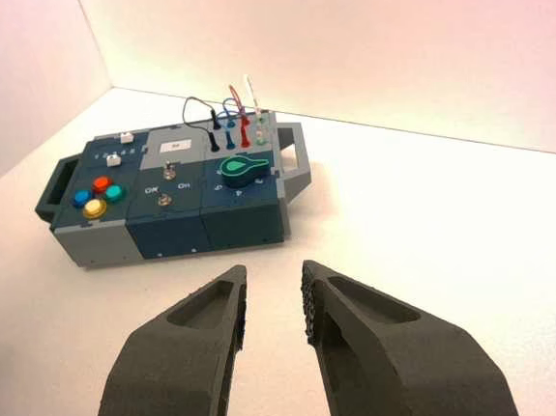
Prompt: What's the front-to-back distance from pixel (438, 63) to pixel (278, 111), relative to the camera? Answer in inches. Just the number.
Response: 7.9

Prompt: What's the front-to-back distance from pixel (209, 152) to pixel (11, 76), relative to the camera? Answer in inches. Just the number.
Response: 6.1

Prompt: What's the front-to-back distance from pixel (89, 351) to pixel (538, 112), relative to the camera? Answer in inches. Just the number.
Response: 4.8

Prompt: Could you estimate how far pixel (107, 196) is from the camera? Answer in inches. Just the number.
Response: 22.1

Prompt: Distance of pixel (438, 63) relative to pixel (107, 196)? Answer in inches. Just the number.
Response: 20.7

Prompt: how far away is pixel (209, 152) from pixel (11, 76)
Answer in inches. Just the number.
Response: 19.0

